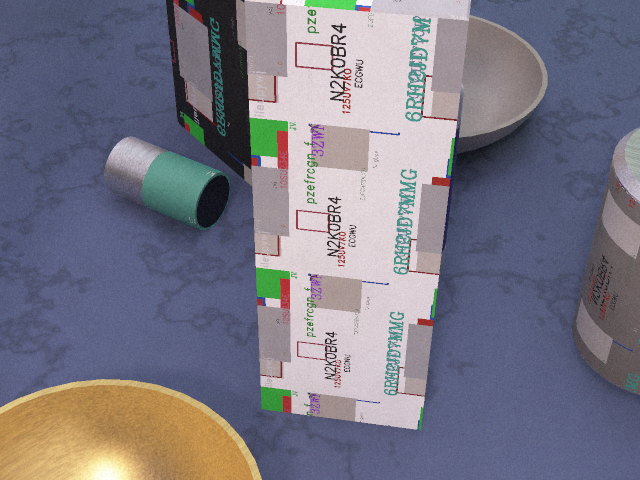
Q1. In this picture, how far from the camera is the battery at 167,182? No need to be exact. Spell it out.
A1. Five hundred fifty-three millimetres.

Q2. In this picture, how far from the camera is the box at 351,197? No need to be exact. Spell it out.
A2. Three hundred eighty-six millimetres.

Q3. In this picture, how far from the camera is the spot at pixel 19,201? No need to be exact. Spell it out.
A3. Five hundred eighty-five millimetres.

Q4. In this picture, how far from the camera is the spot at pixel 191,434? No need to be exact. Spell it out.
A4. Four hundred twenty-six millimetres.

